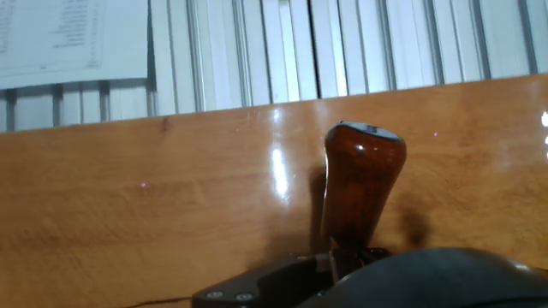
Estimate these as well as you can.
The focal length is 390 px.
Operator: How much distance separates the camera from the surface at (373, 98)?
1. 67.3 cm 2. 36.7 cm
Robot: 2. 36.7 cm
Operator: Tell which is farther away: the surface at (393, 169) or the surface at (259, 208).
1. the surface at (393, 169) 2. the surface at (259, 208)
Robot: 2. the surface at (259, 208)
Operator: Let me know the depth of the surface at (525, 32).
1. 72.5 cm 2. 37.4 cm
Robot: 2. 37.4 cm
Operator: Depth to the surface at (503, 129), please.
1. 64.5 cm 2. 114.4 cm 3. 36.3 cm
Robot: 3. 36.3 cm
Operator: How far off is the surface at (193, 237) from whoever took this picture?
1. 50.9 cm 2. 35.3 cm 3. 17.0 cm 4. 24.5 cm
Robot: 2. 35.3 cm
Operator: Need depth of the surface at (41, 276) from the camera.
1. 16.5 cm 2. 34.9 cm
Robot: 2. 34.9 cm
